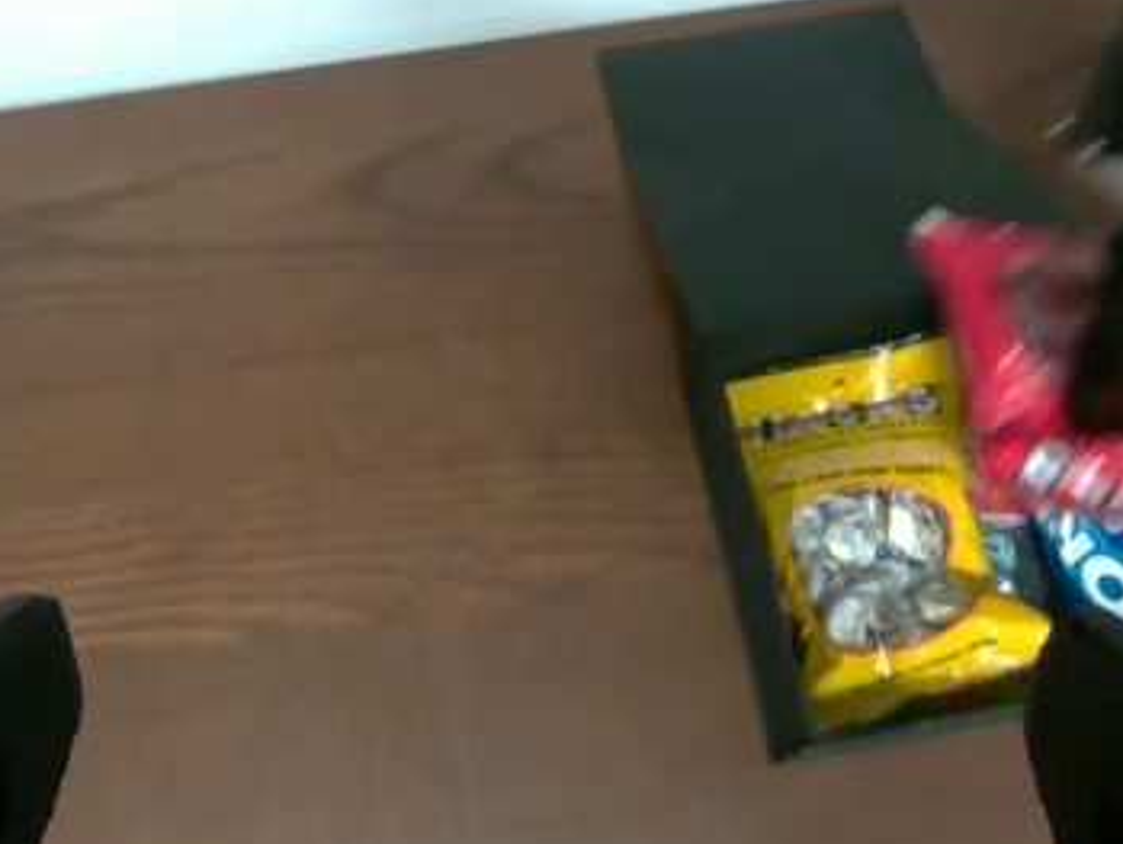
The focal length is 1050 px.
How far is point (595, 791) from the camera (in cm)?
46.2
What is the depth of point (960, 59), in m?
0.65
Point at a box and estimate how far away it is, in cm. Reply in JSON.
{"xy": [797, 139], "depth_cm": 60.5}
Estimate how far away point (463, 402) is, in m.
0.56
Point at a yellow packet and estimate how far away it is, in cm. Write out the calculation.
Location: (845, 418)
Endpoints: (844, 358), (937, 692)
Span in pixels = √((937 - 844)² + (692 - 358)²) = 347 px
Real span ≈ 14.9 cm
Distance = focal length · real span / span in pixels = 1050 · 14.9 / 347 = 45.1 cm
